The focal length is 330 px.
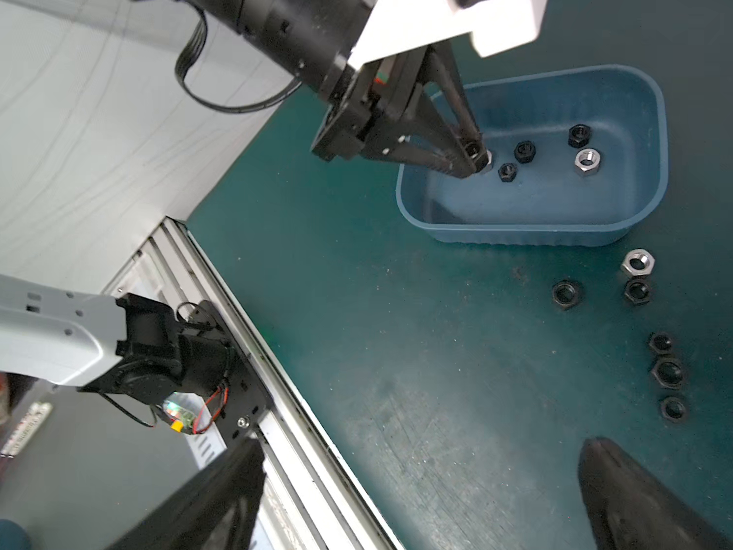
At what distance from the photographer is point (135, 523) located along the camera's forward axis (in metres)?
0.46

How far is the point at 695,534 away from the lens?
0.176 ft

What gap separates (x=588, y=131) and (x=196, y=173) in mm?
617

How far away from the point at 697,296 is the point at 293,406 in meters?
0.42

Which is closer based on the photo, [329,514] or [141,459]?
[329,514]

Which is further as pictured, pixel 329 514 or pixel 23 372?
pixel 329 514

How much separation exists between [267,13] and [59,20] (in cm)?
44.5

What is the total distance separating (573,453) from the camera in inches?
10.37

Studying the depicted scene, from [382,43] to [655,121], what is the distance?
27.1 centimetres

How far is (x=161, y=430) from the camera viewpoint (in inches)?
19.19

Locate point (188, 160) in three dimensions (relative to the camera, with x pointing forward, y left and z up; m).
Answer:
(0.614, 0.297, 0.184)

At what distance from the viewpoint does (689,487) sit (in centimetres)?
22.2

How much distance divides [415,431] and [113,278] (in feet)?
2.00

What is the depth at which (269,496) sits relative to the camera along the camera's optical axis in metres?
0.38

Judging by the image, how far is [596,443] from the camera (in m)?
0.08

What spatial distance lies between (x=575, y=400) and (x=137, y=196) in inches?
27.23

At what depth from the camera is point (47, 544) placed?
513mm

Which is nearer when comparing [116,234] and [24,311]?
[24,311]

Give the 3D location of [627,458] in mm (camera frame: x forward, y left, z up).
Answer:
(76, -66, -44)

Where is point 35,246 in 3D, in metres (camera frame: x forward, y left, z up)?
(0.583, 0.495, 0.040)

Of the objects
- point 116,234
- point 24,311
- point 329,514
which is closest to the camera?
point 24,311

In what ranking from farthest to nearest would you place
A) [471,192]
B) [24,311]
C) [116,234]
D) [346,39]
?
[116,234]
[471,192]
[24,311]
[346,39]

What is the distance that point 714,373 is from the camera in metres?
0.23
